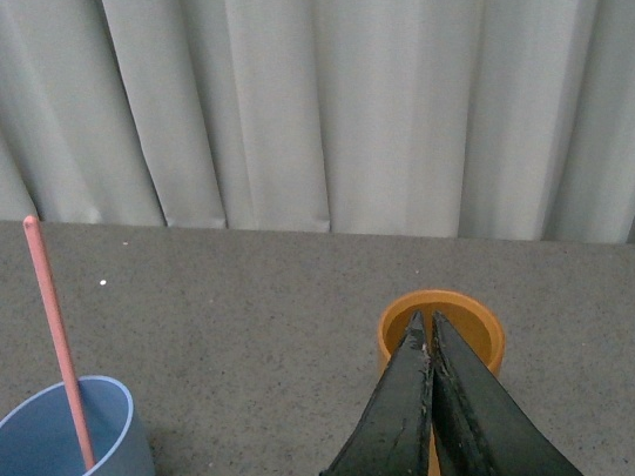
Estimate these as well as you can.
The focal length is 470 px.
alignment move for the blue cup @ <40, 451>? No need to be exact. Use a full sentence.
Depth aside, aligning with the blue cup @ <40, 451> needs a move of 9 inches left and 8 inches down.
Do I correct left or right to get aligned with the pink chopstick @ <32, 229>? Use a full sentence.
The pink chopstick @ <32, 229> lies to the gripper's left.
Report the depth value at the blue cup @ <40, 451>. No need to be exact. Use a full sentence.
Along the camera's viewing axis, the blue cup @ <40, 451> is 11 inches out.
How far ahead of the fingertips, along the gripper's axis, is the pink chopstick @ <32, 229>? No need to be exact. Use a full sentence.
The axial distance from the jaws to the pink chopstick @ <32, 229> is 6 inches.
